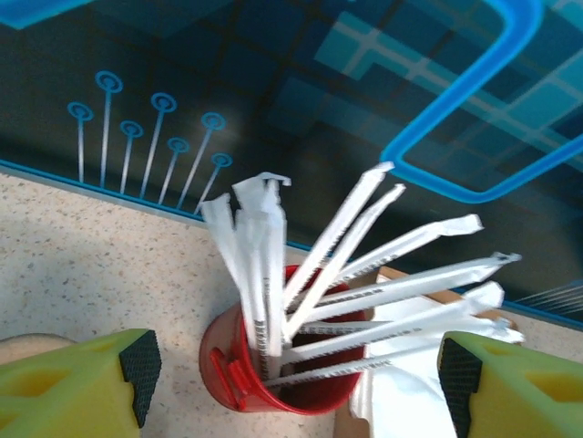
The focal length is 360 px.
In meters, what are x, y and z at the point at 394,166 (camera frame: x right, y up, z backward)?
(0.087, 0.044, -0.299)

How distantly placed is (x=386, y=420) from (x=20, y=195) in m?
0.369

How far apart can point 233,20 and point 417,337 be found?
0.719ft

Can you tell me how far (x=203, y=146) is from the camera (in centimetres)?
29.0

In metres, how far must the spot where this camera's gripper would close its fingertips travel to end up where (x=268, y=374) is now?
0.186

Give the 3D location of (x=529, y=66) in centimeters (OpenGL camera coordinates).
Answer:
(14.6, 9.3, -21.5)

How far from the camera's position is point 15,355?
179 mm

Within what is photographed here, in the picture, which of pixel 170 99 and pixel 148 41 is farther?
pixel 170 99

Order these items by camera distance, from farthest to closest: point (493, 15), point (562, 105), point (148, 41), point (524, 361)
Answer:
point (562, 105), point (148, 41), point (493, 15), point (524, 361)

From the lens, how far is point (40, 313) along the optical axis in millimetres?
268

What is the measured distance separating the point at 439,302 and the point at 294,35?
1.073ft

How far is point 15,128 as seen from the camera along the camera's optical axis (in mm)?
283

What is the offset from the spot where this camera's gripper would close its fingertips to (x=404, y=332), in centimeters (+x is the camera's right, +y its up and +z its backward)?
(7.1, -3.8, -13.2)

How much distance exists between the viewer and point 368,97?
0.241 meters

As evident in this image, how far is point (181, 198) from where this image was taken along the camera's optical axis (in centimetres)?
35.5

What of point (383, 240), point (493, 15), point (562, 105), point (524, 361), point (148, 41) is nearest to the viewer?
point (524, 361)

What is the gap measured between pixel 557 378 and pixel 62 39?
281mm

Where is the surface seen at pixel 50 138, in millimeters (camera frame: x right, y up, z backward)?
(-200, 66, -291)

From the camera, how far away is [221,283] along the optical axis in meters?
0.344

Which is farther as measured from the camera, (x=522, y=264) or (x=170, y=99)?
(x=522, y=264)

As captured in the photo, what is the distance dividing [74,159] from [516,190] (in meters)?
0.397

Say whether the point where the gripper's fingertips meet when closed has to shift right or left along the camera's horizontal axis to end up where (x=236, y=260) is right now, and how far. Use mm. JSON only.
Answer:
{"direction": "left", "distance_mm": 29}

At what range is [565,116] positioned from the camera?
0.803 ft

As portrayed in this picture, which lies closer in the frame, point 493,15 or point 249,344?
point 493,15

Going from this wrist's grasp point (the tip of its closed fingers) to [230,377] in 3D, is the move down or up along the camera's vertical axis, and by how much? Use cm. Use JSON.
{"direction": "down", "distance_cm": 7.0}

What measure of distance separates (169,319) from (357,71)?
249 millimetres

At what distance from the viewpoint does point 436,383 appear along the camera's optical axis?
1.137ft
